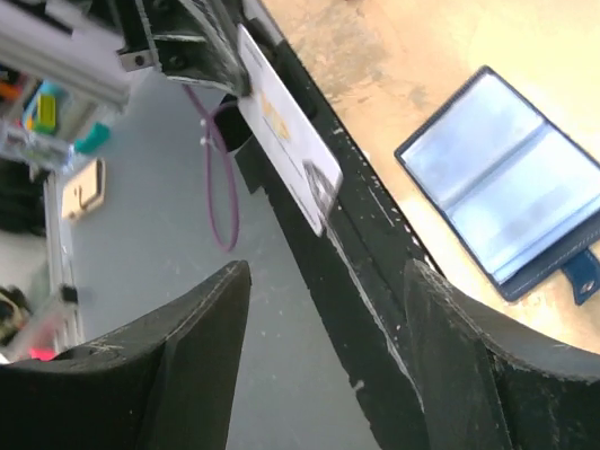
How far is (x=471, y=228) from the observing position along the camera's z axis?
31.3 centimetres

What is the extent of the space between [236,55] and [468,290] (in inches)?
8.92

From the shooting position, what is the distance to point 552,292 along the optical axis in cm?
27.9

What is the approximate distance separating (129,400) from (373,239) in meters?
0.324

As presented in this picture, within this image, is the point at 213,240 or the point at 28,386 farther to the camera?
the point at 213,240

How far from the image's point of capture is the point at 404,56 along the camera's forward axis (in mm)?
401

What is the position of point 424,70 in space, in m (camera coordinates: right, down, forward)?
(0.110, -0.137, 0.383)

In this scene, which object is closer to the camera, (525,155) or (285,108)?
(285,108)

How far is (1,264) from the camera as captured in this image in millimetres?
2568

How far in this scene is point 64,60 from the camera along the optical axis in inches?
26.72

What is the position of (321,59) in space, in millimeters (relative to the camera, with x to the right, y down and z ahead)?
(24, -179, 474)

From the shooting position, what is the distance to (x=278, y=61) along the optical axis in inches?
20.42

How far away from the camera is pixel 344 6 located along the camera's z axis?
469 millimetres

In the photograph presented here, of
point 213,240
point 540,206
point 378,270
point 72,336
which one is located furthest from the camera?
point 72,336

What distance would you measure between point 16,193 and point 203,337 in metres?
2.891

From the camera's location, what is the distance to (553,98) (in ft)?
0.997

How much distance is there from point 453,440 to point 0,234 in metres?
3.131

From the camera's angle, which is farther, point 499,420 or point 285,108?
point 285,108

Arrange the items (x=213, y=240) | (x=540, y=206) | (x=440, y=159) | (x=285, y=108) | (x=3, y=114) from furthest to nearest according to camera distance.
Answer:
(x=3, y=114) → (x=213, y=240) → (x=440, y=159) → (x=540, y=206) → (x=285, y=108)

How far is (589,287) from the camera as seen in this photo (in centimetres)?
23.3

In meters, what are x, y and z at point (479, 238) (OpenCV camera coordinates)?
(0.128, 0.010, 0.307)

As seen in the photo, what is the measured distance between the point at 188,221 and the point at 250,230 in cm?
11.8

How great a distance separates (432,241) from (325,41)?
0.263 metres
